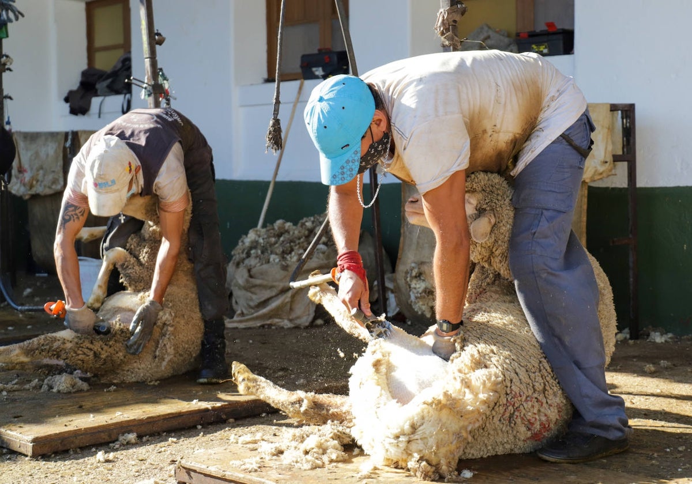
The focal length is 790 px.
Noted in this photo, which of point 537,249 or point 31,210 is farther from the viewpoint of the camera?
point 31,210

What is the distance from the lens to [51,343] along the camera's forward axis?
3799 millimetres

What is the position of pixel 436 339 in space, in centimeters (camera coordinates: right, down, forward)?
(30, 33, 265)

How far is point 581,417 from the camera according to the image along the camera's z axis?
2781 mm

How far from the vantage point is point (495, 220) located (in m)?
2.91

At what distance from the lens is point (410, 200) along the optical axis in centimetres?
303

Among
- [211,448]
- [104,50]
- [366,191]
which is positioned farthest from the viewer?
[104,50]

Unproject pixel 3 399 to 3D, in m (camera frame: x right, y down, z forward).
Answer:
(-1.67, 0.76, 3.85)

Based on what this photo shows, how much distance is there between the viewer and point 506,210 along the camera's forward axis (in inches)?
115

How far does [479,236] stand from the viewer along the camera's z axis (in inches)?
113

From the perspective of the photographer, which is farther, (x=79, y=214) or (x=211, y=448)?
(x=79, y=214)

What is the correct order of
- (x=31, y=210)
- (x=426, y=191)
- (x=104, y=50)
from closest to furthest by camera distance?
(x=426, y=191)
(x=31, y=210)
(x=104, y=50)

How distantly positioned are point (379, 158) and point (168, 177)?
153cm

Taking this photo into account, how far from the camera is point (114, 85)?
8.81m

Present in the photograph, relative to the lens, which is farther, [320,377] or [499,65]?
[320,377]

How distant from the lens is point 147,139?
3859mm

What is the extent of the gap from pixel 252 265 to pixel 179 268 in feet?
6.53

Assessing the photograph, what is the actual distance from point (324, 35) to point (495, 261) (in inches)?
180

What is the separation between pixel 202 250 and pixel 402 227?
192cm

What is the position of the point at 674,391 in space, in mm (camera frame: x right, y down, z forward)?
(1600, 728, 3846)

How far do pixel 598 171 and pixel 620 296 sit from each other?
0.91m

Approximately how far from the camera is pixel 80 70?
9.52 metres

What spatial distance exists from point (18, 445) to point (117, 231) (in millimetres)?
1420
